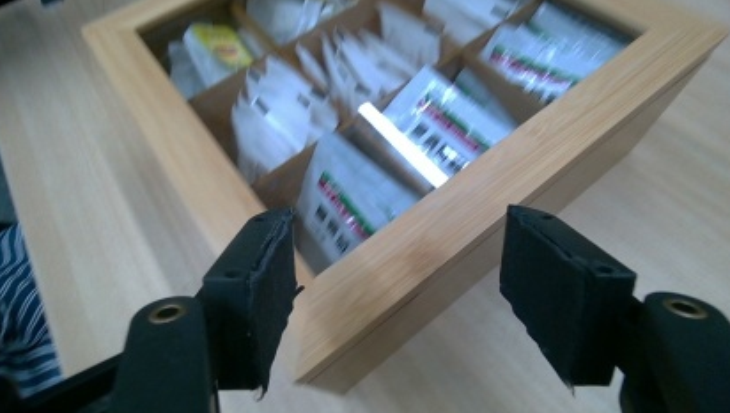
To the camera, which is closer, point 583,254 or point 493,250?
point 583,254

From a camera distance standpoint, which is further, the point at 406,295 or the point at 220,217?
the point at 220,217

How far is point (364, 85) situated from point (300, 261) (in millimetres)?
100

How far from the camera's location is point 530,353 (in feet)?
0.629

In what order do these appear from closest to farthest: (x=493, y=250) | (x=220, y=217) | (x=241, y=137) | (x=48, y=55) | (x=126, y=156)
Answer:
1. (x=220, y=217)
2. (x=493, y=250)
3. (x=241, y=137)
4. (x=126, y=156)
5. (x=48, y=55)

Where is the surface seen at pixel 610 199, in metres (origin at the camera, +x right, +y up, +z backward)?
(0.146, 0.004, -0.227)

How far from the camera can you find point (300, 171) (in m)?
0.172

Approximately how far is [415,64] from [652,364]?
19.6 cm

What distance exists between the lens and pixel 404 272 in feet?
0.421

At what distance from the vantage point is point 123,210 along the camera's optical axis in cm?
25.9

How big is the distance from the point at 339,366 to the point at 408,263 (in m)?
0.046

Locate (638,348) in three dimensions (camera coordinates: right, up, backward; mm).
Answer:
(46, -24, -64)

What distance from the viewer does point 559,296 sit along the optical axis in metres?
0.077

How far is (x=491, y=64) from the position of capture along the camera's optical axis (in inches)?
7.24

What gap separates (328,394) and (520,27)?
0.213 meters

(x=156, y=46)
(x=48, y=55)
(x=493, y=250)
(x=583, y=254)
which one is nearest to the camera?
(x=583, y=254)

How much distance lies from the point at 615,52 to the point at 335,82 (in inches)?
5.25

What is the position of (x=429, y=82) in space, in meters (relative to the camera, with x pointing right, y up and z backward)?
(0.030, 0.058, -0.180)

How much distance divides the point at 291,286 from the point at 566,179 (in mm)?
135

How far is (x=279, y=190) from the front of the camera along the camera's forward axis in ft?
0.561

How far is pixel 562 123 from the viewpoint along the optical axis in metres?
0.151

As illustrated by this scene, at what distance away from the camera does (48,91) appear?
32.7 centimetres

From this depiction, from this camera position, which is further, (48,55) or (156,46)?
(48,55)
